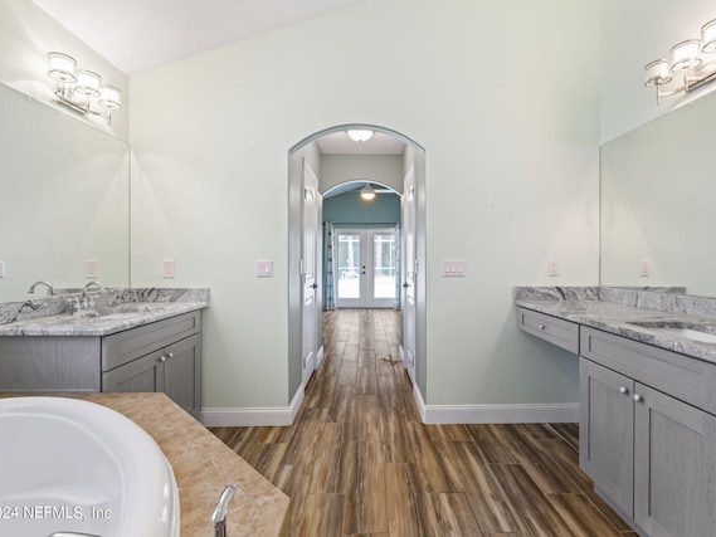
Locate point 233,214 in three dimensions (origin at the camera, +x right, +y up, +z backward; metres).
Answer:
(-0.85, 0.37, -2.67)

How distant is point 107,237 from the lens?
2.54m

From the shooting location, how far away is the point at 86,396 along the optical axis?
5.04 ft

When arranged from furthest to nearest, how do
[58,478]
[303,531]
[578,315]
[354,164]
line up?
[354,164]
[578,315]
[303,531]
[58,478]

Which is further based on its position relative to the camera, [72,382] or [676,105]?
[676,105]

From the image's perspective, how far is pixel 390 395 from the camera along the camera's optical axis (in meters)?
3.25

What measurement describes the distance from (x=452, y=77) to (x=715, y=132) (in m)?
1.53

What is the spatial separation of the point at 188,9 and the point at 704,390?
2986 millimetres

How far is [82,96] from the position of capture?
2305 mm

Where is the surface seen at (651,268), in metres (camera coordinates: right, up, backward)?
(1.77, 0.00, -2.24)

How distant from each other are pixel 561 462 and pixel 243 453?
1.84 m

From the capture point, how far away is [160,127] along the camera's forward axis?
270cm

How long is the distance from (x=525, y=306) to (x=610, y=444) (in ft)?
3.24

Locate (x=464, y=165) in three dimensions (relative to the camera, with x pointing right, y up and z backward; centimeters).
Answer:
(75, 72, -264)

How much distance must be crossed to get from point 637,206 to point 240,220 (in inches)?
102

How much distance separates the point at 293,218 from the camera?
113 inches

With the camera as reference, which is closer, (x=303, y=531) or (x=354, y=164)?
(x=303, y=531)

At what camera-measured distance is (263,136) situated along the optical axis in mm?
2663

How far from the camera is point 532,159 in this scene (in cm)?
264

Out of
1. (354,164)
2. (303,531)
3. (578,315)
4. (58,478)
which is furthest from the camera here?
(354,164)

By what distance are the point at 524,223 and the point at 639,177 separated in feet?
2.36

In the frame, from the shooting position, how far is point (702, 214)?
190 cm
